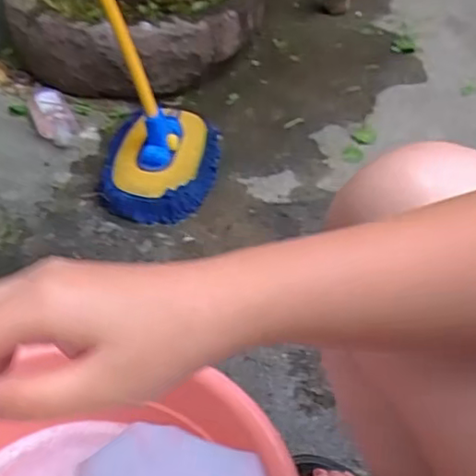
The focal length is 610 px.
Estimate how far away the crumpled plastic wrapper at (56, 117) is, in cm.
110.9
